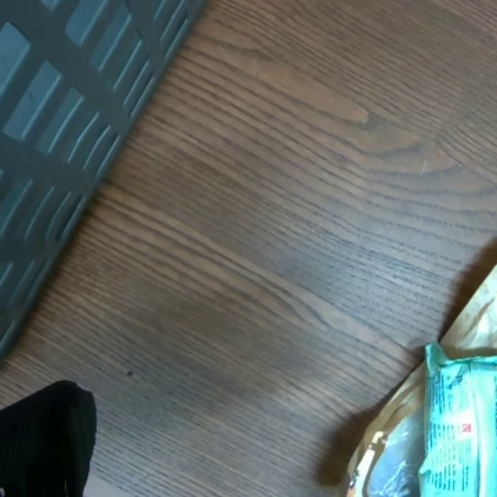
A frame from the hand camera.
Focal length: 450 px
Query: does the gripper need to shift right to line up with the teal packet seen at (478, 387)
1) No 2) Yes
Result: 2) Yes
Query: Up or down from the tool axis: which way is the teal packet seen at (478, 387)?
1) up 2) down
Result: 2) down
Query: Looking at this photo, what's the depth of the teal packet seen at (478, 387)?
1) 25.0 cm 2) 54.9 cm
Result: 1) 25.0 cm
